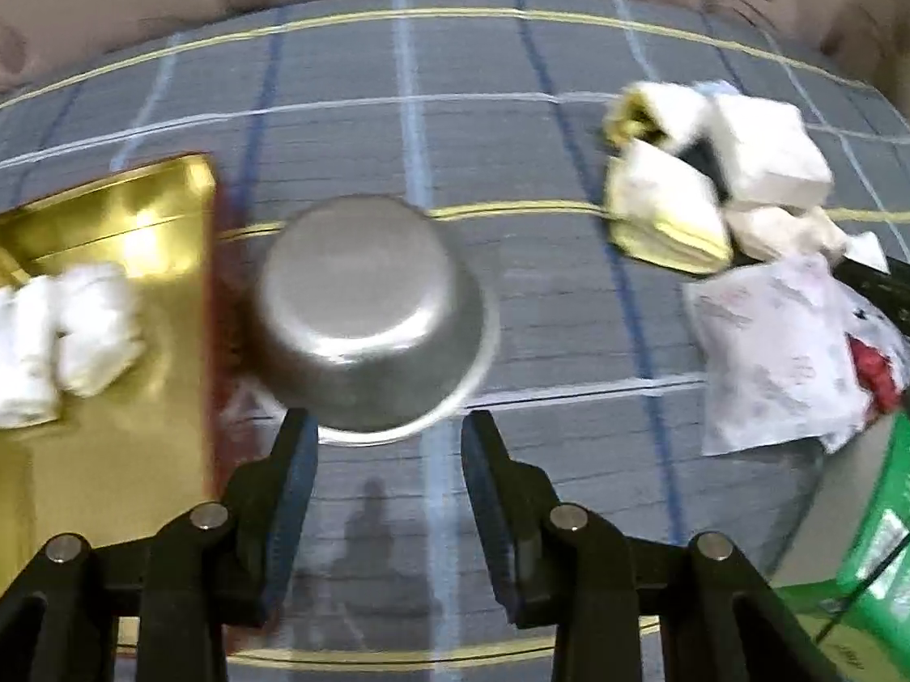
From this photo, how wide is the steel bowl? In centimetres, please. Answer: approx. 10.5 cm
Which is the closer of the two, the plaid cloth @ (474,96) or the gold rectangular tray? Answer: the gold rectangular tray
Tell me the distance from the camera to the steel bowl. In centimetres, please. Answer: approx. 19.0 cm
